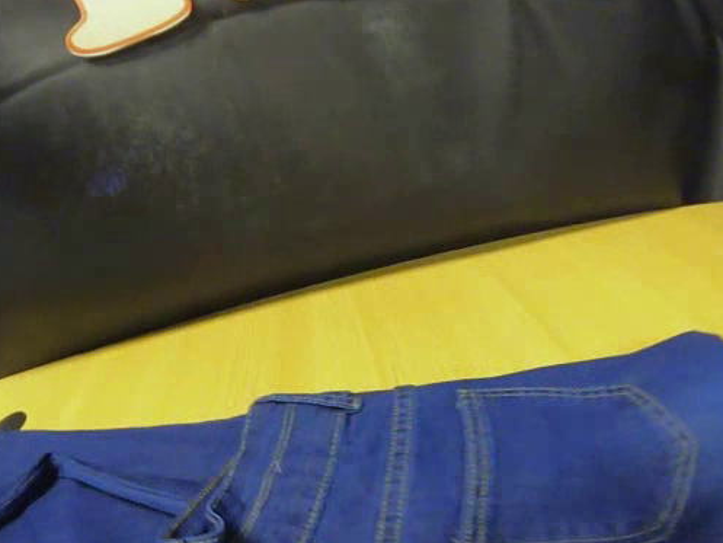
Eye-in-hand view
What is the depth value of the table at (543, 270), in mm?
~466 mm.
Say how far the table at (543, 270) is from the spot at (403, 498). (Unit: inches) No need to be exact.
~13 in.
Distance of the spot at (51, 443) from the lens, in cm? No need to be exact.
~30 cm.
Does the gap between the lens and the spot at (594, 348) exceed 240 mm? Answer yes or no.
Yes.
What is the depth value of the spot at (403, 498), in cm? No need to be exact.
~20 cm.
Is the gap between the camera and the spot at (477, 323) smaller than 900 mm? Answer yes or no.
Yes.
